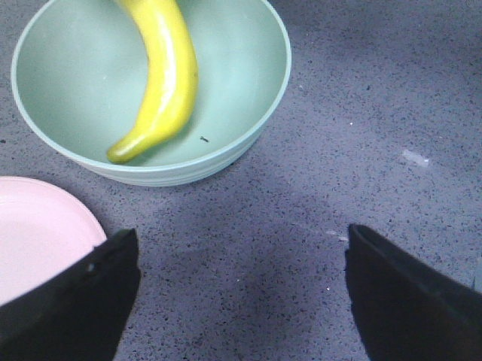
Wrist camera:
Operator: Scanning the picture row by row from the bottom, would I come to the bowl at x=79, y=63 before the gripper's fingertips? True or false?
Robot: False.
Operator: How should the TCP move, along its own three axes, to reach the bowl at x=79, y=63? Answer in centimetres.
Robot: Left: 13.4 centimetres, then up: 4.2 centimetres, then forward: 23.2 centimetres.
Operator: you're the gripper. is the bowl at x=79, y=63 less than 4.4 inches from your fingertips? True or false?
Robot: False.
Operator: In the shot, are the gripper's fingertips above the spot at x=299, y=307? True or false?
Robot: True.
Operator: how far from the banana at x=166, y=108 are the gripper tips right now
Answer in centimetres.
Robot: ~19.5 centimetres.
